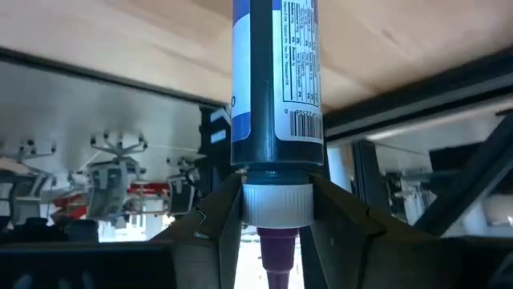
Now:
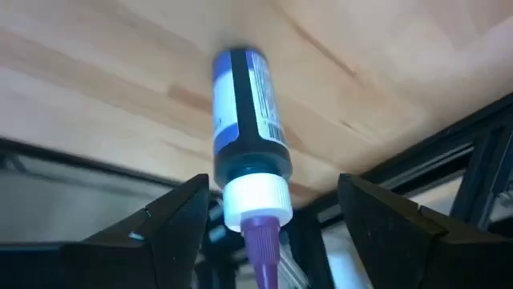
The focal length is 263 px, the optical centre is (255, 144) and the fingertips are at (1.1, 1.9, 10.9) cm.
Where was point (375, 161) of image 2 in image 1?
[406, 80]
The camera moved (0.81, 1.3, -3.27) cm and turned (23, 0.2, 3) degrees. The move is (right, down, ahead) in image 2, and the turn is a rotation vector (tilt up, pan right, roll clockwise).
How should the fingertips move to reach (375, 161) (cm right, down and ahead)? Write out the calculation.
In image 1: (406, 80)
Lens distortion: small
With the camera's turn undone = (406, 80) rotated by (-23, -0.2, -3) degrees = (401, 179)
Parallax in x = 401 - 375 = 26 px
Pixels from centre = 401 - 255 = 146 px
Depth = (focal length * move right - pixels from centre * move ahead) / parallax = (263 * 0.81 - 146 * (-3.27)) / 26 = (213.03 - (-477.42)) / 26 = 690.45 / 26 = 26.6 cm
Right of the camera = (x - centre x) * depth / focal length = (375 - 255) * 26.6 / 263 = 12.1 cm
Down from the camera = (y - centre y) * depth / focal length = (161 - 144) * 26.6 / 263 = 1.7 cm
From the fingertips = (right, down, depth) - fingertips = (12.1, 1.7, 26.6) - (1.1, 1.9, 10.9) = (11.0, -0.2, 15.7) cm
Between the fingers? no
